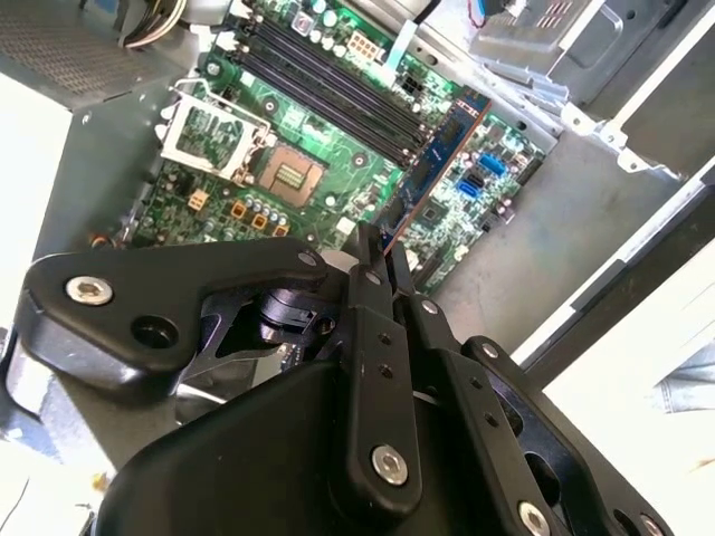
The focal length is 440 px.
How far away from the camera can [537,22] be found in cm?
21.6

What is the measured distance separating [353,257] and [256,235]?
9.30 inches

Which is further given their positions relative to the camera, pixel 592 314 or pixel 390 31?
pixel 390 31

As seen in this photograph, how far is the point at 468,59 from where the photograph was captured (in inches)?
12.28

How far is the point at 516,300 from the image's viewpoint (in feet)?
0.96

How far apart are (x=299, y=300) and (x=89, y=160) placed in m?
0.17

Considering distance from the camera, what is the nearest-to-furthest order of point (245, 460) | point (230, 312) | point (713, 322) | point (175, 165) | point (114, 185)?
1. point (245, 460)
2. point (230, 312)
3. point (114, 185)
4. point (175, 165)
5. point (713, 322)

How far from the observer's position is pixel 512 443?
0.08m

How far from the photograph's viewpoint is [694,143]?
0.22 metres

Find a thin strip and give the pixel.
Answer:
[441, 168]

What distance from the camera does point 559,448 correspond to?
92 millimetres

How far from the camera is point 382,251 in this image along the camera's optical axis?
0.15 m

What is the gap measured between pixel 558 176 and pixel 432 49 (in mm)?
126

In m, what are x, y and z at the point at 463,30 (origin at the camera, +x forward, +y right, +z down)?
(0.303, 0.074, -0.163)

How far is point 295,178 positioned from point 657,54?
25.8 cm

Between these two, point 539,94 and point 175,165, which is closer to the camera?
point 539,94

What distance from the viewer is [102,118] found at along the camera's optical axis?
20.8cm

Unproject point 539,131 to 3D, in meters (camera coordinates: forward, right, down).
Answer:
(0.331, 0.138, -0.102)
